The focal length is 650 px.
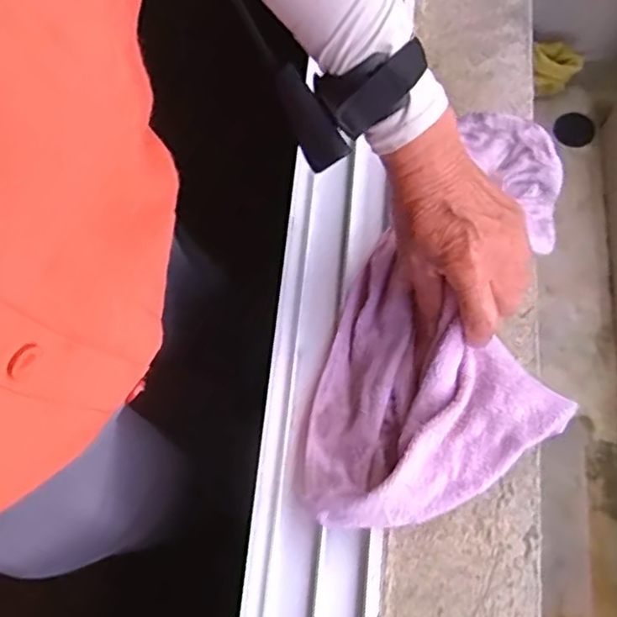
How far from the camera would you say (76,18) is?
183 mm

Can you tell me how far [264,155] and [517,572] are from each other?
39.2cm

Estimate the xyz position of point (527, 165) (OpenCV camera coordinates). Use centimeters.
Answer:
(18.7, -12.2, 55.5)

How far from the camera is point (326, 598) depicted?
454 mm

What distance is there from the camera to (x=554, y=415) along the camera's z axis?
43.4cm

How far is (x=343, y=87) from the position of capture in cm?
39.4

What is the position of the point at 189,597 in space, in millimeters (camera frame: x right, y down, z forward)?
(-113, 275, 621)

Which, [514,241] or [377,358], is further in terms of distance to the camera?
[377,358]

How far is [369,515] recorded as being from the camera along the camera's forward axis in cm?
42.0

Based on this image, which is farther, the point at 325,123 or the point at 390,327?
the point at 390,327

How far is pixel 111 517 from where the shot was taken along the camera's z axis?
20.64 inches

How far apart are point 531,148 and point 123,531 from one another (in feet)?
1.628

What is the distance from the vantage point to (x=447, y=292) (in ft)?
1.406

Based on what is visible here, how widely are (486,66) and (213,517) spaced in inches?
20.19

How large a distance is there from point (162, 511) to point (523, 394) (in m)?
0.391

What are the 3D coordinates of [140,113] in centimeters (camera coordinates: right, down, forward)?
(-5.8, -6.8, 22.6)

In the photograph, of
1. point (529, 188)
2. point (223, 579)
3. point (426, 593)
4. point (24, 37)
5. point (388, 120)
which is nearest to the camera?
point (24, 37)

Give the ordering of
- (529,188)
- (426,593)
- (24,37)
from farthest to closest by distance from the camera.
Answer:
(529,188) > (426,593) > (24,37)

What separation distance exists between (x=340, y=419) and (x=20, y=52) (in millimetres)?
351

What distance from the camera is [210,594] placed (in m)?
0.628

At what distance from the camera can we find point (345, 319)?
0.506 meters

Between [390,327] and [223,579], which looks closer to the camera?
[390,327]

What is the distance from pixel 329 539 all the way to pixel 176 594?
0.785 ft
